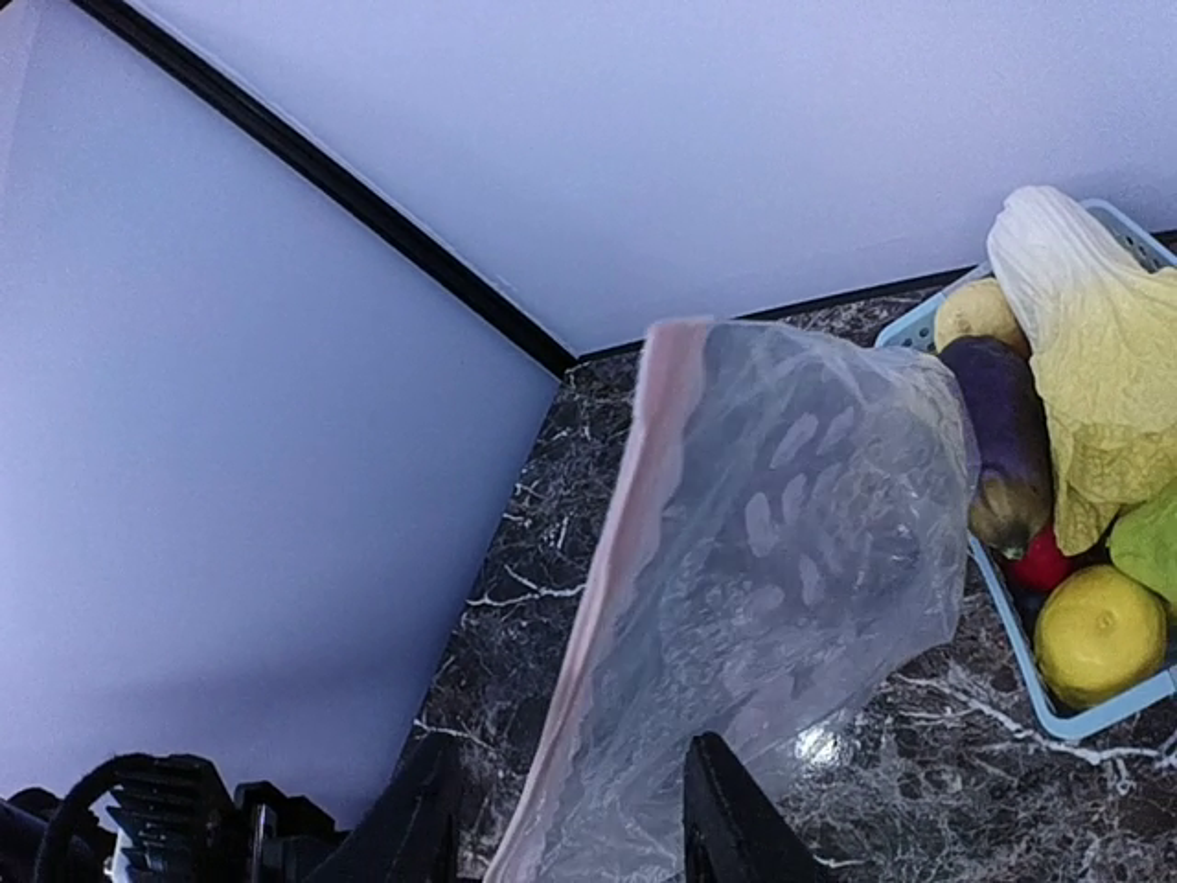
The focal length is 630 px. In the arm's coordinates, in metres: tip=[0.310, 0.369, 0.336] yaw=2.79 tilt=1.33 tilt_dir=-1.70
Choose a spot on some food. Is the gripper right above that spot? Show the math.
Food: at (1100, 626)
Going straight down, the gripper lands at: (960, 837)
Gap right in the image ≈ 0.109 m
Gap up in the image ≈ 0.063 m
Image right, in the arm's axes = (cos(yaw), sin(yaw)) = (cos(2.79), sin(2.79)) = (-0.939, 0.344)
Image up, in the arm's axes = (-sin(yaw), cos(yaw)) = (-0.344, -0.939)
Move = gap right × image right + gap up × image up = 0.109 × (-0.939, 0.344) + 0.063 × (-0.344, -0.939) = (-0.124, -0.022) m
Goal = tip + move = (0.310, 0.369) + (-0.124, -0.022) = (0.186, 0.347) m
Distance to move = √((-0.124)² + (-0.022)²) = 0.126 m
Lined up (within 0.02 m)? 0.126 ≥ 0.02, so no
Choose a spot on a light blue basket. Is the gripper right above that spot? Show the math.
Light blue basket: at (909, 330)
Going straight down, the gripper lands at: (960, 837)
Gap right in the image ≈ 0.096 m (measured parallel to the ground, though from here the point appears left of the landing spot)
Gap up in the image ≈ 0.302 m
Image right, in the arm's axes = (cos(yaw), sin(yaw)) = (cos(2.79), sin(2.79)) = (-0.939, 0.344)
Image up, in the arm's axes = (-sin(yaw), cos(yaw)) = (-0.344, -0.939)
Move = gap right × image right + gap up × image up = 0.096 × (-0.939, 0.344) + 0.302 × (-0.344, -0.939) = (-0.194, -0.251) m
Goal = tip + move = (0.310, 0.369) + (-0.194, -0.251) = (0.116, 0.118) m
Distance to move = √((-0.194)² + (-0.251)²) = 0.317 m
Lined up (within 0.02 m)? 0.317 ≥ 0.02, so no
